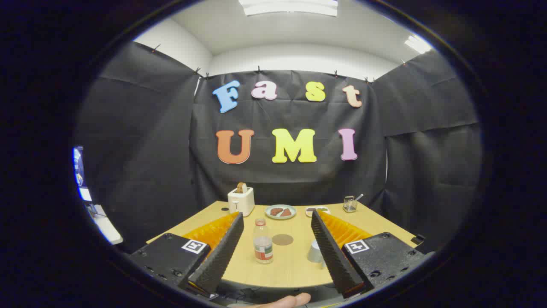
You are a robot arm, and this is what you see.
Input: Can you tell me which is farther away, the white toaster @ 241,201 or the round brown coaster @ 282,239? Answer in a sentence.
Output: The white toaster is further.
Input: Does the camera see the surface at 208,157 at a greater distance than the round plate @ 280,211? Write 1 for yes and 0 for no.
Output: 1
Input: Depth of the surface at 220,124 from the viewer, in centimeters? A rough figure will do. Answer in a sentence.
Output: I'd estimate 112 cm.
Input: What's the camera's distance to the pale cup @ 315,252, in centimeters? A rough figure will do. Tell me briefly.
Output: 35 cm.
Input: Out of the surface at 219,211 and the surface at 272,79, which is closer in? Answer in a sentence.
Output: The surface at 219,211 is closer.
